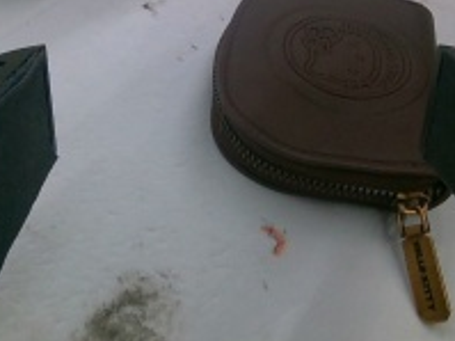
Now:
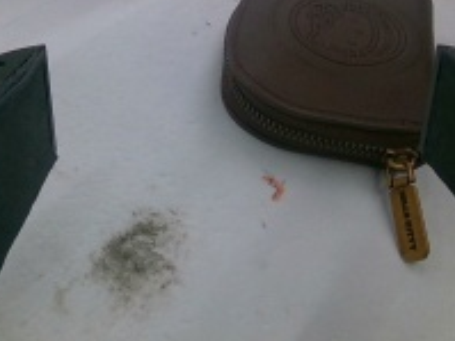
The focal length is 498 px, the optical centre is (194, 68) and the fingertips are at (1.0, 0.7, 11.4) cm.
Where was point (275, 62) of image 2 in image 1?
[269, 96]
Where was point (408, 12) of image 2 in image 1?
[409, 33]
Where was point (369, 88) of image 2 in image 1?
[375, 125]
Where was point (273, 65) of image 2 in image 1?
[267, 99]
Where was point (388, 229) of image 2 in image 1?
[402, 284]
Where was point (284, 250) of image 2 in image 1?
[290, 316]
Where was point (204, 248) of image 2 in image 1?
[200, 318]
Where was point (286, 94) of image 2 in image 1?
[285, 136]
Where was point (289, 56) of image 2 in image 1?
[284, 88]
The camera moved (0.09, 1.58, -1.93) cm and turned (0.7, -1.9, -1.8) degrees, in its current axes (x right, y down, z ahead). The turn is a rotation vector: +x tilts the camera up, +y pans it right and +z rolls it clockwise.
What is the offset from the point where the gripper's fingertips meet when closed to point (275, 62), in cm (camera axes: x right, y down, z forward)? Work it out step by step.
Match in image 1: (269, 96)
Lens distortion: small
Corrected for the turn = (269, 96) rotated by (-0.7, 1.9, 1.8) degrees = (285, 105)
Disparity in y = 105 - 62 = 43 px
Pixels from centre = 105 - 68 = 37 px
Depth = (focal length · move down - pixels from centre · move ahead) / disparity = (498 · 1.58 - 37 · (-1.93)) / 43 = (786.84 - (-71.41)) / 43 = 858.25 / 43 = 20.0 cm
Right of the camera = (x - centre x) · depth / focal length = (275 - 194) · 20.0 / 498 = 3.3 cm
Down from the camera = (y - centre y) · depth / focal length = (62 - 68) · 20.0 / 498 = -0.2 cm
From the fingertips = (right, down, depth) - fingertips = (3.3, -0.2, 20.0) - (1.0, 0.7, 11.4) = (2.3, -0.9, 8.6) cm
Would closing now pinch that exact spot? no
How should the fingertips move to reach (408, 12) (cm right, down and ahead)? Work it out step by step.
Match in image 1: (409, 33)
Lens distortion: small
Corrected for the turn = (409, 33) rotated by (-0.7, 1.9, 1.8) degrees = (430, 46)
Disparity in y = 46 - 12 = 34 px
Pixels from centre = 46 - 68 = -22 px
Depth = (focal length · move down - pixels from centre · move ahead) / disparity = (498 · 1.58 - (-22) · (-1.93)) / 34 = (786.84 - 42.46) / 34 = 744.38 / 34 = 21.9 cm
Right of the camera = (x - centre x) · depth / focal length = (408 - 194) · 21.9 / 498 = 9.4 cm
Down from the camera = (y - centre y) · depth / focal length = (12 - 68) · 21.9 / 498 = -2.5 cm
From the fingertips = (right, down, depth) - fingertips = (9.4, -2.5, 21.9) - (1.0, 0.7, 11.4) = (8.4, -3.2, 10.5) cm
Would closing now pinch that exact spot? no
